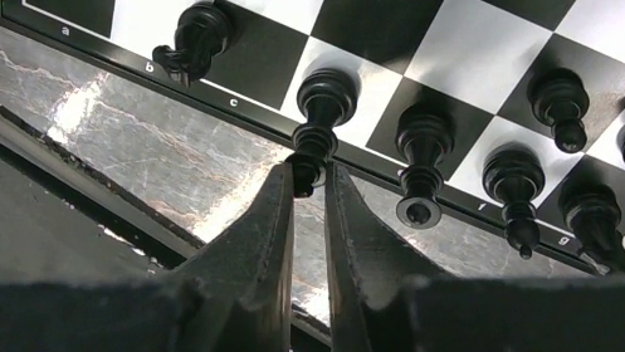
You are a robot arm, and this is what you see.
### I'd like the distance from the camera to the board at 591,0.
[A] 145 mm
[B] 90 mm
A

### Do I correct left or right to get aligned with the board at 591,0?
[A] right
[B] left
A

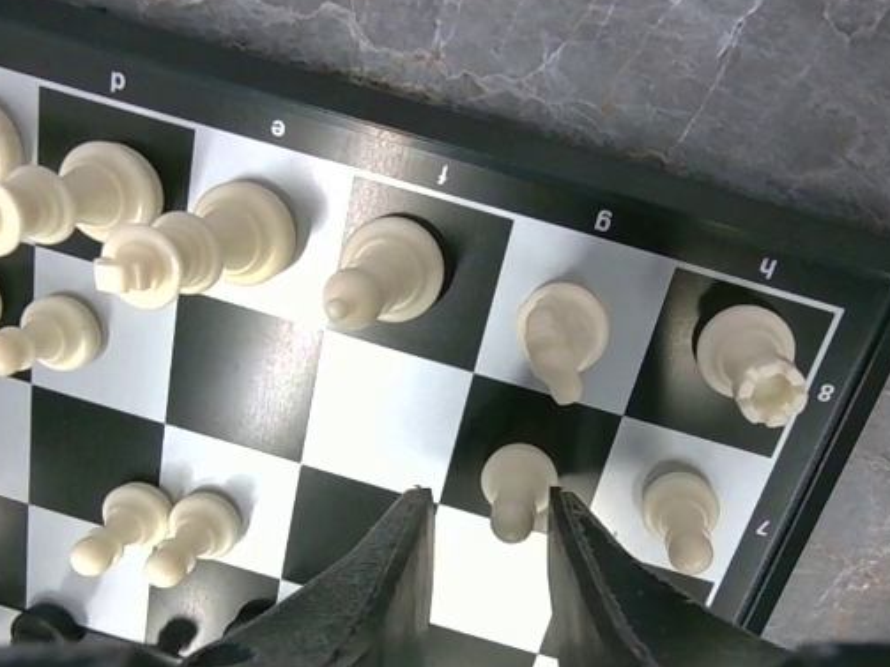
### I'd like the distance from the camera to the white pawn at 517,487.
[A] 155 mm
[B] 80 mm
A

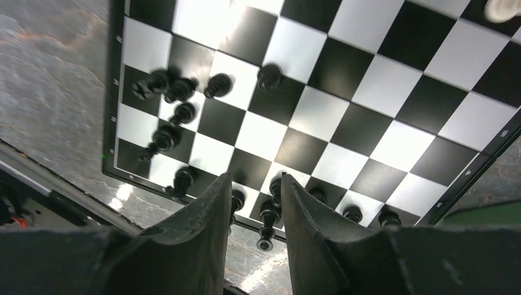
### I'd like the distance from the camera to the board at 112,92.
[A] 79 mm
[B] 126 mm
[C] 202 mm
C

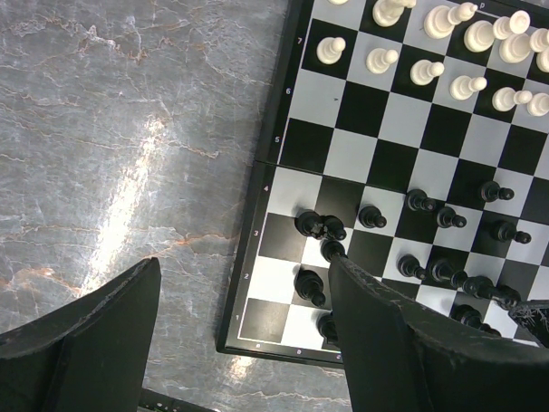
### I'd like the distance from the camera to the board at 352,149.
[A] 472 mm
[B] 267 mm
B

